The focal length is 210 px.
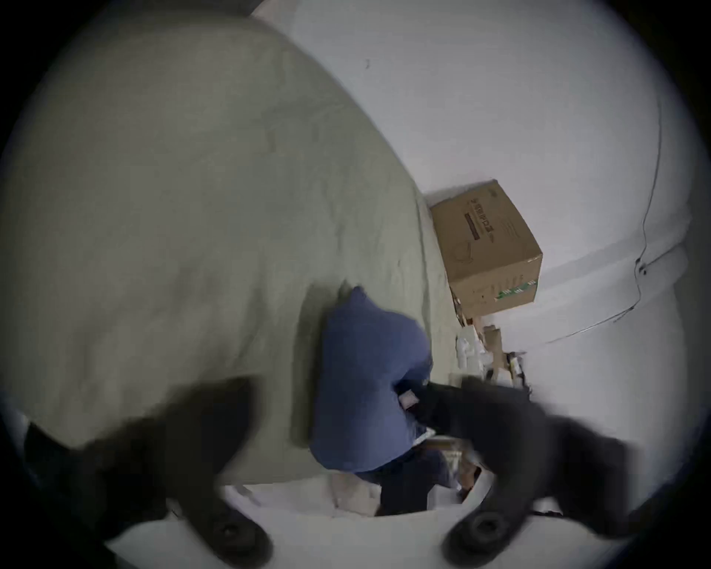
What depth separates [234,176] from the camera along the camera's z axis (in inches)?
5.06

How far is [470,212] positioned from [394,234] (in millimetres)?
939

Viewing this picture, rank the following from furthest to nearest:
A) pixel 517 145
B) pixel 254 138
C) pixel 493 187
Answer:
pixel 493 187 → pixel 517 145 → pixel 254 138

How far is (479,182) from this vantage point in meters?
1.06

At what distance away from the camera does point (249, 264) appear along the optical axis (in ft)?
0.43

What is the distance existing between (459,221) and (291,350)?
1206 mm

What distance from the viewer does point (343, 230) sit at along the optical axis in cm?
24.0

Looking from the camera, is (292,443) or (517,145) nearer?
(292,443)

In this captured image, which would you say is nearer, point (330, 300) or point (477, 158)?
point (330, 300)

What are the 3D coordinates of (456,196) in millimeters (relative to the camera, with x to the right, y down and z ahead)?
(647, -572, 1173)

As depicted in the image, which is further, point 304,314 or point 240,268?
point 304,314

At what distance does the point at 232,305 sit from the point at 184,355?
42mm

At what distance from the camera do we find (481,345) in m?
0.99

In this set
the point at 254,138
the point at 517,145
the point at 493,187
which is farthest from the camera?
the point at 493,187

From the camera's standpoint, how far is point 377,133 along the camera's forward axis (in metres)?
0.62

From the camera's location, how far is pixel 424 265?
0.55 m

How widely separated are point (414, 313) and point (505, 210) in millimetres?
1011

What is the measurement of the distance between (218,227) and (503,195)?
4.497ft

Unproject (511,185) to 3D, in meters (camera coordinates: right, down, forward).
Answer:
(1.003, -0.643, 1.016)

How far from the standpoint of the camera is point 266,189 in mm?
154

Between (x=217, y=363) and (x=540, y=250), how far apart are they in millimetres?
1137

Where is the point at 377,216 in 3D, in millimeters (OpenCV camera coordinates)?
(37, -117, 346)

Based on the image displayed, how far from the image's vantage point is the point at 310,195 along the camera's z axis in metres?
0.20
